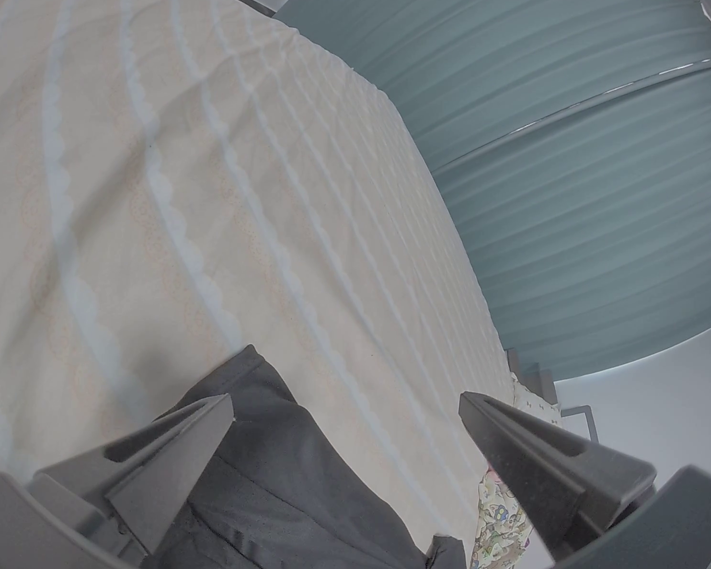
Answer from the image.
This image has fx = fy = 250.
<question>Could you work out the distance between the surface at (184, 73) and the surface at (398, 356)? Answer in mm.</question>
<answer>They're about 432 millimeters apart.</answer>
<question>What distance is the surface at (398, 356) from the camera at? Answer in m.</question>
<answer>0.339 meters from the camera.</answer>
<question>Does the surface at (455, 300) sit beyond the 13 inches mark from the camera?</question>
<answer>yes</answer>
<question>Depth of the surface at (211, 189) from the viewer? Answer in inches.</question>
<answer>That's 7.1 inches.</answer>
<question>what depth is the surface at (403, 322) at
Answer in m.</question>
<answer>0.378 meters from the camera.</answer>
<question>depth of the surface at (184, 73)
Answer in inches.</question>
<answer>Maybe 6.8 inches.</answer>
